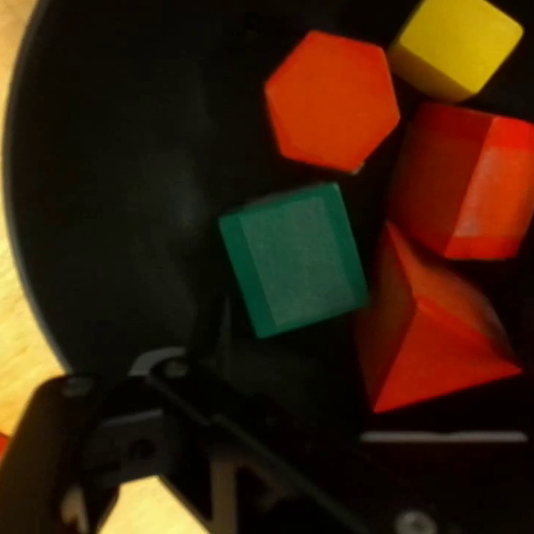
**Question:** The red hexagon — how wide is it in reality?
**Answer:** 38 mm

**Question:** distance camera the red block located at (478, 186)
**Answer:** 146 mm

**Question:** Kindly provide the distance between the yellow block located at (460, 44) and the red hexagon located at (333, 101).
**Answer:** 38 mm

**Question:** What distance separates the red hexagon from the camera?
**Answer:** 149 mm

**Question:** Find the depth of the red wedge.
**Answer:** 147 mm

